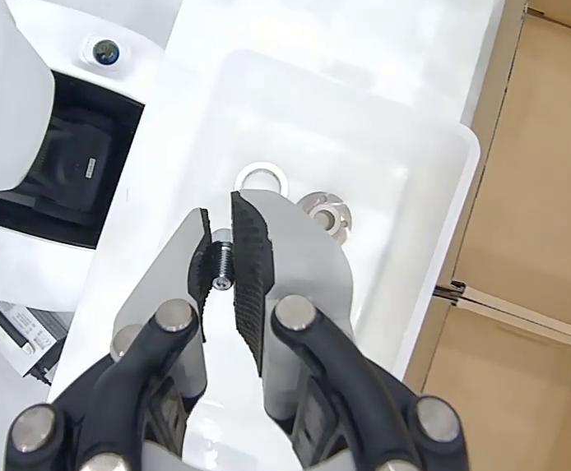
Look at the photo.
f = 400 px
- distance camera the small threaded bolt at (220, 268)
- About 12.3 cm.
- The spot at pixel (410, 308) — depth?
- Roughly 29.3 cm from the viewpoint.
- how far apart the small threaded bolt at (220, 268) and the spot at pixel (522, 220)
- Just about 35.5 cm.
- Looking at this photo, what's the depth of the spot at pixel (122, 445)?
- I'd estimate 6.1 cm.
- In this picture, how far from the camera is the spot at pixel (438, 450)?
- That's 7.0 cm.
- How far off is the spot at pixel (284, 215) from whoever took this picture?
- The depth is 11.2 cm.
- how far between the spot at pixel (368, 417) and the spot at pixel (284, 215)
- I'd say 5.8 cm.
